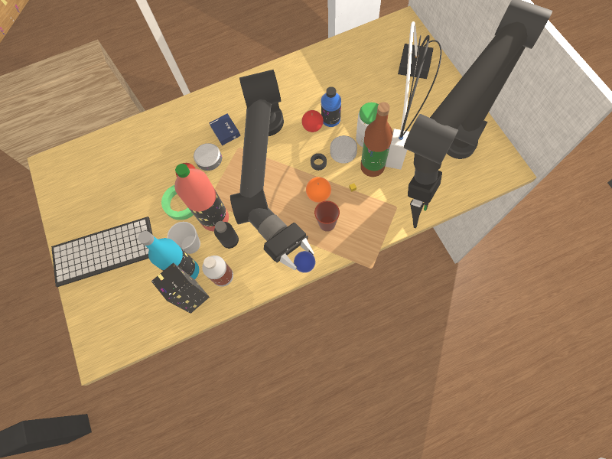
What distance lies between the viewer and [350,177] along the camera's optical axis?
132.9cm

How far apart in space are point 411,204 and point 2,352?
220.1cm

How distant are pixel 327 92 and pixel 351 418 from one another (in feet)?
4.72

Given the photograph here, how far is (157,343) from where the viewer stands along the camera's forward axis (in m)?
1.18

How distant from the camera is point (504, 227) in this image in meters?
2.21

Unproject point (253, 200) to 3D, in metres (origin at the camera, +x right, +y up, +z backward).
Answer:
(-0.139, 0.078, -1.132)

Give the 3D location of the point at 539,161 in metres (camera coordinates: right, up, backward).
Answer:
(0.689, 0.199, -1.255)

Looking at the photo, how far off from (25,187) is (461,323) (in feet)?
8.21

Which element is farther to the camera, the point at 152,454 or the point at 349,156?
the point at 152,454

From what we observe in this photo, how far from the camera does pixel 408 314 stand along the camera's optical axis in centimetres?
208.7

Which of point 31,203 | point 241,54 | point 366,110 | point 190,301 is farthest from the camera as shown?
point 241,54

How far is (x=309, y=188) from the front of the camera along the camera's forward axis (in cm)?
125.6

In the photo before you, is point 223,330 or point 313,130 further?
point 223,330

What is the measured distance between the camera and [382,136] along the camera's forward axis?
1.13 m

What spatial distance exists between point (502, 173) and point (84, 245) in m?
1.29

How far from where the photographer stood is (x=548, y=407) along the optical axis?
1911 millimetres

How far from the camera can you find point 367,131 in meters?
1.15
